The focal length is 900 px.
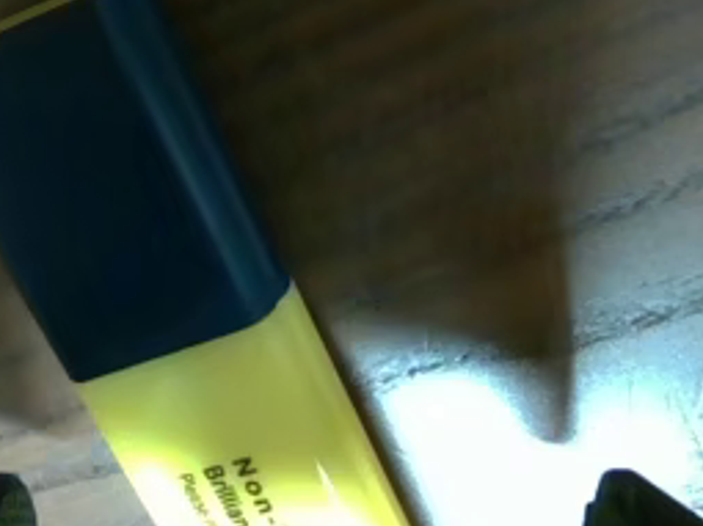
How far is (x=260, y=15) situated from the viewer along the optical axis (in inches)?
3.45

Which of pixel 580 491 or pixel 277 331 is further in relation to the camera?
pixel 580 491

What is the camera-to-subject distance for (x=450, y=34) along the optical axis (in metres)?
0.089

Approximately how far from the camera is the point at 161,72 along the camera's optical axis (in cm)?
7.6

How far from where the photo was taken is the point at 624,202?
0.096 m

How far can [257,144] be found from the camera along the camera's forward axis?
9.3cm

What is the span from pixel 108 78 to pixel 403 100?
3.1cm

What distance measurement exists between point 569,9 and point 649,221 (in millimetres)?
25

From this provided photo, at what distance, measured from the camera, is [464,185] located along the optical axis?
0.095 meters

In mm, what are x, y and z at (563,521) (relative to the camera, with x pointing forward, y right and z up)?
(114, 26, -32)

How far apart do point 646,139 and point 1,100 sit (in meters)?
0.063

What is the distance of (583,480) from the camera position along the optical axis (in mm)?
111

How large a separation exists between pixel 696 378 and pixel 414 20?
0.052m

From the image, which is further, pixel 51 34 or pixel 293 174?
pixel 293 174

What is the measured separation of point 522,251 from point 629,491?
0.026 metres

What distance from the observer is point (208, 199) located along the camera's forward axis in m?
0.080

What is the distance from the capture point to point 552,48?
0.292ft

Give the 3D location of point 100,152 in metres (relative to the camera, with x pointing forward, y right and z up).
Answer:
(0.077, -0.022, 0.010)

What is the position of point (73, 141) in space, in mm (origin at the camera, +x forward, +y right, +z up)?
(77, -24, 11)

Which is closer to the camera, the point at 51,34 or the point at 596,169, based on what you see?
the point at 51,34

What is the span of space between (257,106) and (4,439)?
2.11 inches
